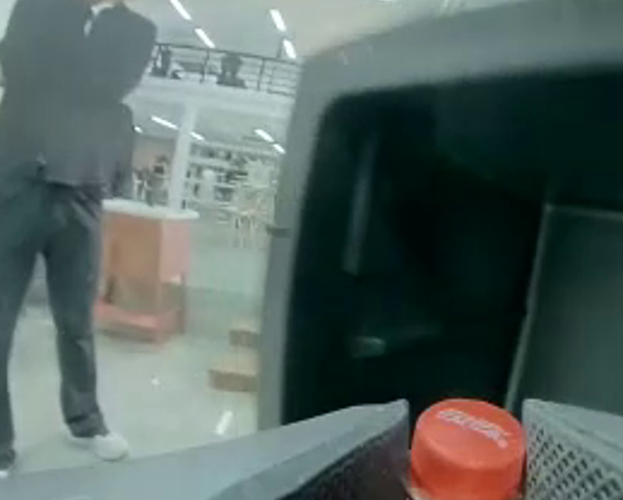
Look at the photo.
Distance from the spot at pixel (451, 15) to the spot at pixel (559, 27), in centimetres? They're about 5.4 cm apart.
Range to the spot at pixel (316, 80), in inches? It's 8.4 in away.
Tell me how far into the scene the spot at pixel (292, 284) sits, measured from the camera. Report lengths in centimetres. It's 22.5 cm away.
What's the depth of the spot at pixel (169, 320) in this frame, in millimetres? Its depth is about 2389 mm.
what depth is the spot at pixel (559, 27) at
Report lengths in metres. That's 0.090 m.
